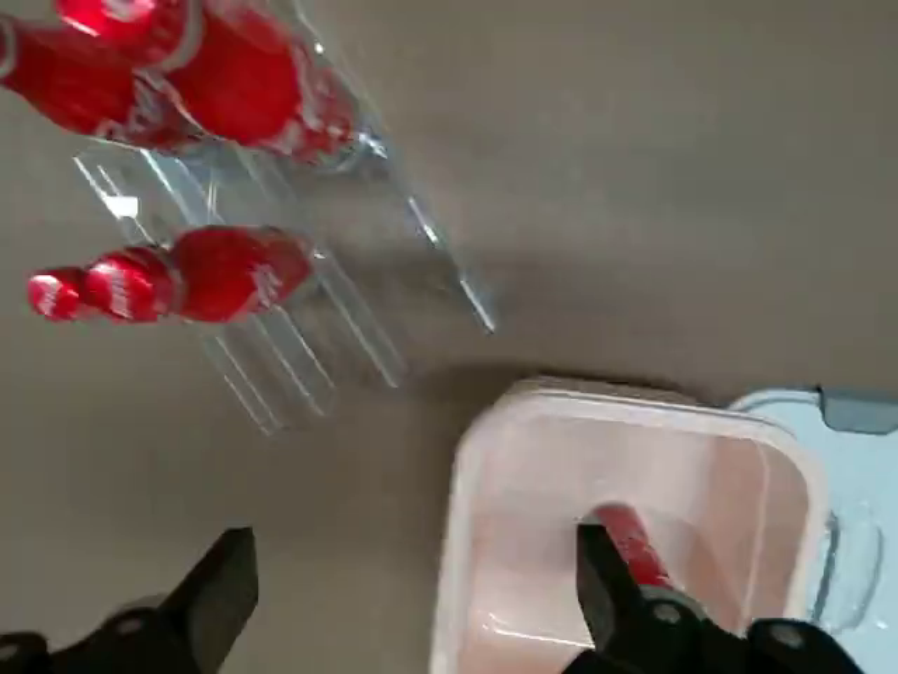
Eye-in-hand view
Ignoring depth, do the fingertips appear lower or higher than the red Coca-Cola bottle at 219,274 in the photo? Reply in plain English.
The fingertips are lower in the photo.
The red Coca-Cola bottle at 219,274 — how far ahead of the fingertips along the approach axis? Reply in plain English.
12.0 centimetres more.
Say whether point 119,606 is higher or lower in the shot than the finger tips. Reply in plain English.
Point 119,606 is lower in the shot.
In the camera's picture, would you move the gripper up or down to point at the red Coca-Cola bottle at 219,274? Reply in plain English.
Nudge it up.
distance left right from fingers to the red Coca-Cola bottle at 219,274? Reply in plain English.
I'd say 10.6 centimetres to the left.
